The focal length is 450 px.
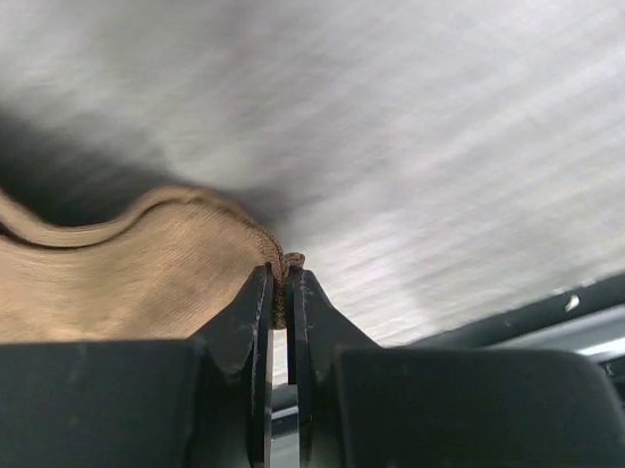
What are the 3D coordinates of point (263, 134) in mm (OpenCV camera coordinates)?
(-15, -31, 139)

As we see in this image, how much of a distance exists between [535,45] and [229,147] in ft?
0.31

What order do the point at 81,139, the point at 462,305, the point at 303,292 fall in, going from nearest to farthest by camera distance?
the point at 303,292
the point at 81,139
the point at 462,305

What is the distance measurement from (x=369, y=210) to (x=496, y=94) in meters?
0.05

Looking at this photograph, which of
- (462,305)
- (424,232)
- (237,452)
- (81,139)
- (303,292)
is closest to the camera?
(237,452)

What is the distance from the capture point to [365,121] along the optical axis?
136 mm

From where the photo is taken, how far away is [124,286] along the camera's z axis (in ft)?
0.57

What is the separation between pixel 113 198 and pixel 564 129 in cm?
15.0

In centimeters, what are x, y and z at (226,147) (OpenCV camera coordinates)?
(-2.8, -2.8, 14.2)

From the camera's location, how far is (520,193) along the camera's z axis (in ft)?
0.50

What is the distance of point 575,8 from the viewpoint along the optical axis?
11.7 cm

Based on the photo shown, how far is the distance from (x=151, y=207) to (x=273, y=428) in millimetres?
165

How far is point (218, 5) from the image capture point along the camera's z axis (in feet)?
0.38

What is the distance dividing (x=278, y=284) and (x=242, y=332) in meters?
0.06

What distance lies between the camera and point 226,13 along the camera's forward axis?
11.8 centimetres

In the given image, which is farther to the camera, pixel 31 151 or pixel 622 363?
pixel 622 363

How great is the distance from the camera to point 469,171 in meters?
0.15

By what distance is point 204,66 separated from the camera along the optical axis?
126 mm

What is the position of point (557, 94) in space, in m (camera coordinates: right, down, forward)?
(0.071, -0.041, 0.131)

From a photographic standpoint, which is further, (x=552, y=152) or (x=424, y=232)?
(x=424, y=232)

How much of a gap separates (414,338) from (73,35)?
0.560 feet

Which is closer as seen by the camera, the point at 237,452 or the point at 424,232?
the point at 237,452

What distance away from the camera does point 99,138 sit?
14.0 cm
